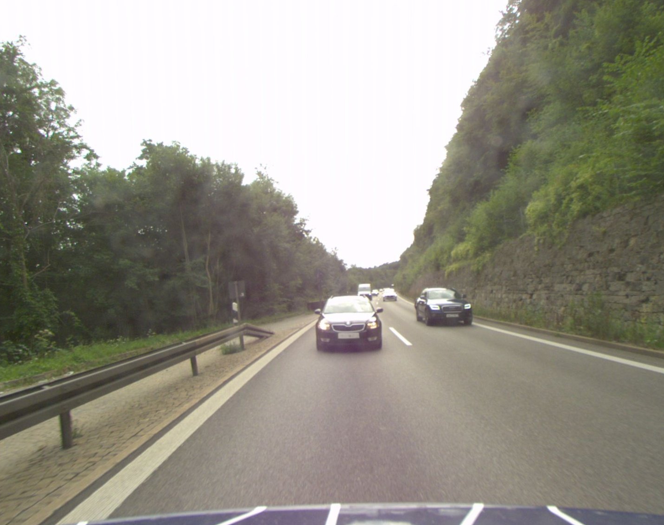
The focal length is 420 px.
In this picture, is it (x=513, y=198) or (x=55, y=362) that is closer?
(x=55, y=362)

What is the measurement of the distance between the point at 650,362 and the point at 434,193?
231 feet

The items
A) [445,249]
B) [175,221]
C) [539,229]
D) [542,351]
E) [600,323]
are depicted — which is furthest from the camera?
[445,249]

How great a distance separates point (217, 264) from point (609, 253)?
22.8m

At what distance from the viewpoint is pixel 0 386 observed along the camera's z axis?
10.4 metres

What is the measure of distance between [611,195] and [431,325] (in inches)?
329

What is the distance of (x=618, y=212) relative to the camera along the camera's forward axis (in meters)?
12.6

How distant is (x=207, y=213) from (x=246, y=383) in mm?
21800

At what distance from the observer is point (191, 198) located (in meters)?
25.0

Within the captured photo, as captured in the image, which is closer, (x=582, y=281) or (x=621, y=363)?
(x=621, y=363)

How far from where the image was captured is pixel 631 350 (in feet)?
31.1

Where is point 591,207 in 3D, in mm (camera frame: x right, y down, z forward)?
(8774, -1798, 14349)

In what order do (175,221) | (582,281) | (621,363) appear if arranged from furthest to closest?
(175,221), (582,281), (621,363)

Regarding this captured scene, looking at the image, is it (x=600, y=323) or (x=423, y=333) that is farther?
(x=423, y=333)

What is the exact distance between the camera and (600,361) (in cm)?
877

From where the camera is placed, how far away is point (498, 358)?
376 inches

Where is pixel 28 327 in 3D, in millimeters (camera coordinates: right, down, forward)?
(-12156, 2635, 16912)

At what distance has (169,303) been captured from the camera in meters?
25.3

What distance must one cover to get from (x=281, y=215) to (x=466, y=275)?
15.1 metres

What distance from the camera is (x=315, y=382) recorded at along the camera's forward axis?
7.69 m

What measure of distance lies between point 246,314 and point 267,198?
10322 millimetres

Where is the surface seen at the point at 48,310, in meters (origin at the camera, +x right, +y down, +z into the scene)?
(-11.90, 2.05, 17.76)

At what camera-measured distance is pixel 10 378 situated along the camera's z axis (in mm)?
11103
